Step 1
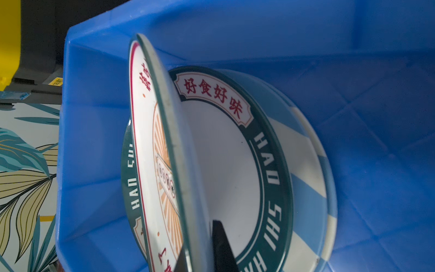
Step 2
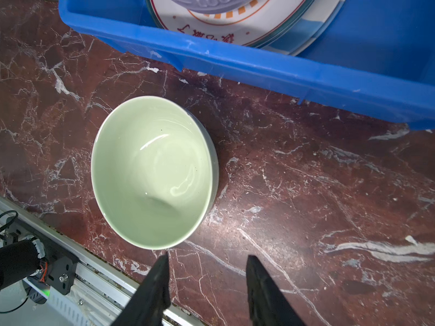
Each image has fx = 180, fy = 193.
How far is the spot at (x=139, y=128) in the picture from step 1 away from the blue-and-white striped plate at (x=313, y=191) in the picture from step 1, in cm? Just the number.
15.1

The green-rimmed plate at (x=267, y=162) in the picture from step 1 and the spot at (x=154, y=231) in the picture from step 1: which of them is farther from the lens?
spot at (x=154, y=231) in the picture from step 1

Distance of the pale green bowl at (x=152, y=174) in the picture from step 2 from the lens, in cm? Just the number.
26.5

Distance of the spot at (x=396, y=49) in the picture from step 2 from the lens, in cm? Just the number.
18.4

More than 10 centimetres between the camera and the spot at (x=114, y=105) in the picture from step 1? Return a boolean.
true

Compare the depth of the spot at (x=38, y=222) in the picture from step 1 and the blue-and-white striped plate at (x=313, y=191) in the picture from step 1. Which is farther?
spot at (x=38, y=222) in the picture from step 1

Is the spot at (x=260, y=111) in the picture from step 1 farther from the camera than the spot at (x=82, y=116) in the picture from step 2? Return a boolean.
false

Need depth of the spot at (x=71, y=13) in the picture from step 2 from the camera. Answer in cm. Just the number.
17.4

